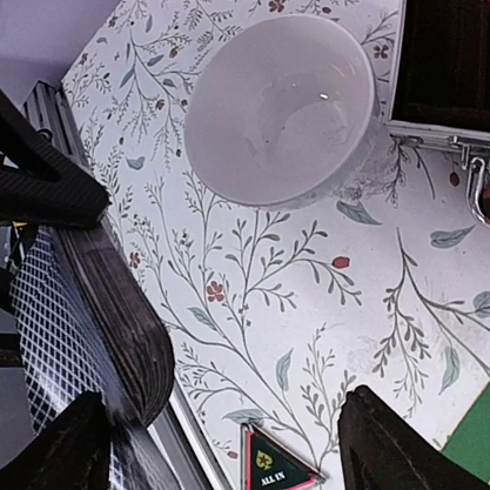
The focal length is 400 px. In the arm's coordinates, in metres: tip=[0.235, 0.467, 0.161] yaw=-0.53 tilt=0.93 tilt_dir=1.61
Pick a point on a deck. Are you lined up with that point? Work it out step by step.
Deck: pixel (42, 337)
Going straight down, the gripper lands at: (377, 355)
Offset right in the image ≈ -0.044 m
Offset up in the image ≈ 0.018 m
Image right, in the arm's axes = (cos(yaw), sin(yaw)) = (cos(-0.53), sin(-0.53)) = (0.863, -0.506)
Image up, in the arm's axes = (-sin(yaw), cos(yaw)) = (0.506, 0.863)
Move = offset right · image right + offset up · image up = -0.044 · (0.863, -0.506) + 0.018 · (0.506, 0.863) = (-0.029, 0.038) m
Target = tip + move = (0.235, 0.467) + (-0.029, 0.038) = (0.206, 0.505) m
Length of the move = √((-0.029)² + 0.038²) = 0.048 m
Lined up (within 0.02 m)? 0.048 ≥ 0.02, so no
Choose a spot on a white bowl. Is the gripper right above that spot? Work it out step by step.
White bowl: pixel (279, 107)
Going straight down, the gripper lands at: (377, 355)
Offset right in the image ≈ -0.036 m
Offset up in the image ≈ 0.156 m
Image right, in the arm's axes = (cos(yaw), sin(yaw)) = (cos(-0.53), sin(-0.53)) = (0.863, -0.506)
Image up, in the arm's axes = (-sin(yaw), cos(yaw)) = (0.506, 0.863)
Move = offset right · image right + offset up · image up = -0.036 · (0.863, -0.506) + 0.156 · (0.506, 0.863) = (0.048, 0.153) m
Target = tip + move = (0.235, 0.467) + (0.048, 0.153) = (0.283, 0.620) m
Length of the move = √(0.048² + 0.153²) = 0.160 m
Lined up (within 0.02 m)? 0.160 ≥ 0.02, so no
